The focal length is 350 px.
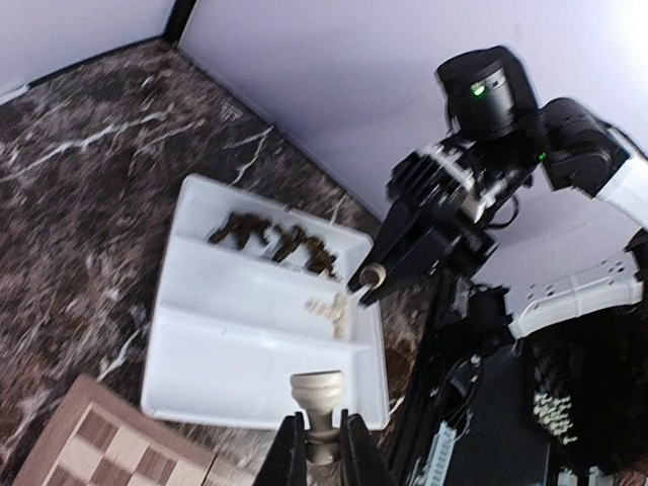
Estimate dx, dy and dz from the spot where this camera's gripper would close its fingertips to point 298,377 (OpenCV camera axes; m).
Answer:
(-0.007, -0.016, 0.001)

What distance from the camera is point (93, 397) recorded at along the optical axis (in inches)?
9.33

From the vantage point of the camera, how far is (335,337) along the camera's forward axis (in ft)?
1.419

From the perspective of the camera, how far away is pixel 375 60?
1.667 ft

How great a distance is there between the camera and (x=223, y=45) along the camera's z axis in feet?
1.932

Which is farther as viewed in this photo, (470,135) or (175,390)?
(175,390)

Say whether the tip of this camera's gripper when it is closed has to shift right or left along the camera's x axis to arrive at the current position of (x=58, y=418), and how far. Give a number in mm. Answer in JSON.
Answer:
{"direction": "left", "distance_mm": 217}

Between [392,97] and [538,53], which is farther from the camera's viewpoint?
[392,97]

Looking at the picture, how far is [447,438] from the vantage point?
449 mm

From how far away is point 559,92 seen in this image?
1.345 feet

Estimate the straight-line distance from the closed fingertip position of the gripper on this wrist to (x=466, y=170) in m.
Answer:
0.146

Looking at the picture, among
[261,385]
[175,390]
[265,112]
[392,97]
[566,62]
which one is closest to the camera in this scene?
[175,390]

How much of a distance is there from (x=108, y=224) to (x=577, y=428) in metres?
1.056

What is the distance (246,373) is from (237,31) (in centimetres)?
58.4

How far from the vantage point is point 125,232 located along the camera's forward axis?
13.81 inches

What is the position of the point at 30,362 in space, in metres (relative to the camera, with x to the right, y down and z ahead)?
(-0.262, 0.109, 0.233)

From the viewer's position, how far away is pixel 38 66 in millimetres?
362

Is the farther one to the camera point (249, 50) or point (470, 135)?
point (249, 50)

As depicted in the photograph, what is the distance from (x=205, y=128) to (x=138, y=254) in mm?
237

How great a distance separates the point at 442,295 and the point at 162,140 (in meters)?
0.531

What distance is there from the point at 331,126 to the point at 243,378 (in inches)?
18.13

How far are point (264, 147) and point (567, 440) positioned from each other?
0.939 metres

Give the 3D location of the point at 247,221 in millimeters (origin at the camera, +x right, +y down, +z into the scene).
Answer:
(-85, -29, 433)

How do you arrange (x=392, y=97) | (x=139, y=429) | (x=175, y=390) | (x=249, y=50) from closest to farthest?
(x=139, y=429) → (x=175, y=390) → (x=392, y=97) → (x=249, y=50)

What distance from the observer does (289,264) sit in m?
0.448

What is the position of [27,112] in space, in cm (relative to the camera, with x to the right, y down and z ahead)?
(-38.3, -17.5, 32.9)

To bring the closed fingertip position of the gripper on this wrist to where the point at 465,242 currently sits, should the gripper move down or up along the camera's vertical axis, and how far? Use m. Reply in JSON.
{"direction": "up", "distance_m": 0.055}
